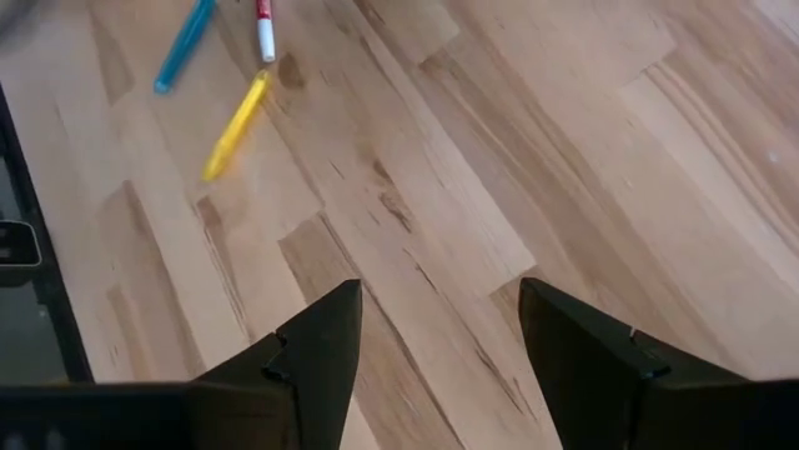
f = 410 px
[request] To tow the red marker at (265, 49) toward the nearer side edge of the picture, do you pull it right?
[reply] no
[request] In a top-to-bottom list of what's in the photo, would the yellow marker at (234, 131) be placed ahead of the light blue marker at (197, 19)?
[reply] no
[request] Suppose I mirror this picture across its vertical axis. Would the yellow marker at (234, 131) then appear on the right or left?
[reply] right
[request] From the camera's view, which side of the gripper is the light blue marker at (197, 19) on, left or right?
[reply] left
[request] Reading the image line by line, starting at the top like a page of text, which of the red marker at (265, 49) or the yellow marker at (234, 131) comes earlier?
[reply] the red marker
